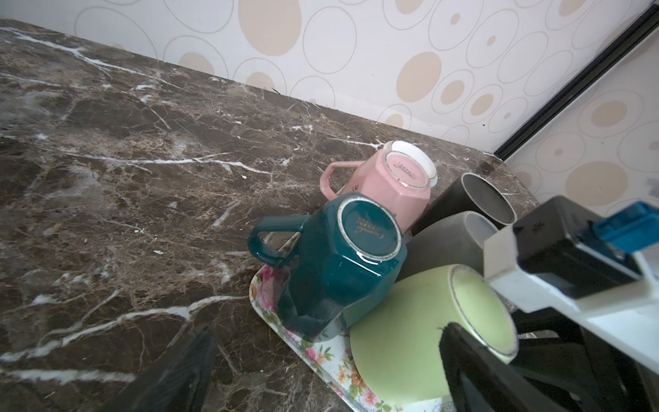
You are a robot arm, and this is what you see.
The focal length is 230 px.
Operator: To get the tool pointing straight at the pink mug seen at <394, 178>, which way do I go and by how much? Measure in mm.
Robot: right: 61, then up: 19
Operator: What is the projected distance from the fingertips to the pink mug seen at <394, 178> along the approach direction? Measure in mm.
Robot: 125
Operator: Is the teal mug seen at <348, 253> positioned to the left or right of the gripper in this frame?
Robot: right
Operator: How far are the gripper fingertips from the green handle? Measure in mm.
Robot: 131
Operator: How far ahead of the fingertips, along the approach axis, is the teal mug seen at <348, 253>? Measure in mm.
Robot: 48
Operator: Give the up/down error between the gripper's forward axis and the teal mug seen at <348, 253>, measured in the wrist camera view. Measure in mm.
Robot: up: 3
